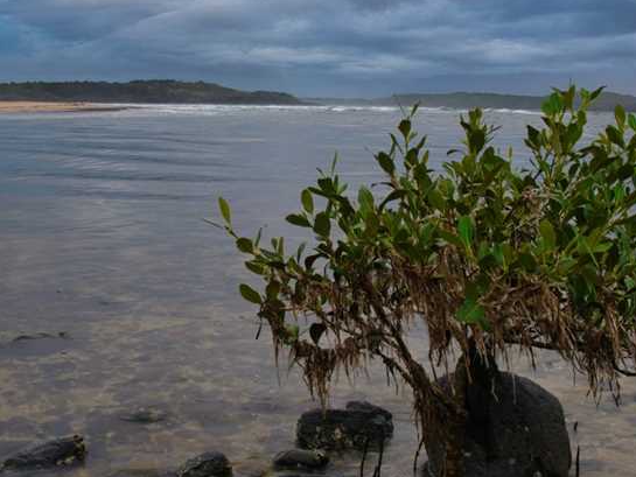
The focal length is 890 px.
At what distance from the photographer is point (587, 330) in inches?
178

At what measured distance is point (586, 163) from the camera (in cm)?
533

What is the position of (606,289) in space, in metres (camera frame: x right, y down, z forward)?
(1.38, 0.24, 4.35)

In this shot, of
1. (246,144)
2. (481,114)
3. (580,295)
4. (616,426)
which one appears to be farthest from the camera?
(246,144)

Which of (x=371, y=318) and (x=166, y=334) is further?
(x=166, y=334)

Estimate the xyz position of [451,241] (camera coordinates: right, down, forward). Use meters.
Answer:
(0.61, 0.02, 4.14)

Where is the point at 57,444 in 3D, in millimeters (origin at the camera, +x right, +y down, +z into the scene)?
(-1820, 1446, 6135)

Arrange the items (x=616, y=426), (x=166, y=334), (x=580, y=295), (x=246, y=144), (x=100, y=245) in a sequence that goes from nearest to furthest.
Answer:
(x=580, y=295) → (x=616, y=426) → (x=166, y=334) → (x=100, y=245) → (x=246, y=144)

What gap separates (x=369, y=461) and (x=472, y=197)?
90.8 inches

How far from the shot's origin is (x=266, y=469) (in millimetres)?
6132

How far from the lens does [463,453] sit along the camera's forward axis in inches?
224

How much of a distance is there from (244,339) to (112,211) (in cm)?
803

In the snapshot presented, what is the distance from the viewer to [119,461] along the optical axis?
6.15m

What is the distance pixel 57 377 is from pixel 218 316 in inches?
91.3

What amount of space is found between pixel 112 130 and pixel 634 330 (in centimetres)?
4024

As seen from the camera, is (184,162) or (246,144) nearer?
(184,162)

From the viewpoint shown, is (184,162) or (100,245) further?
(184,162)

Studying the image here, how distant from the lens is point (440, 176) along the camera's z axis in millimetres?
5175

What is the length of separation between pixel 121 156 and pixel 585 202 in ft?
77.6

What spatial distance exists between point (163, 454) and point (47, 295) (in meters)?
4.39

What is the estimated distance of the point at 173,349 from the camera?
8503 mm

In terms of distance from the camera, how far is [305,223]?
4.97 meters

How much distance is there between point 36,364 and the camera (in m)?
7.92
